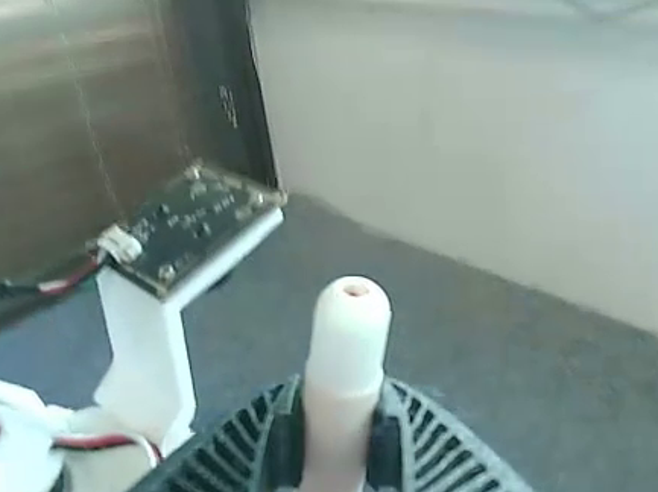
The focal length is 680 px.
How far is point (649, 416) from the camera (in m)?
0.475
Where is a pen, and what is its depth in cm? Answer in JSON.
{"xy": [347, 330], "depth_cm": 11.4}
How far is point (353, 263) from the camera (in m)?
0.705
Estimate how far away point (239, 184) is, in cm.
17.4
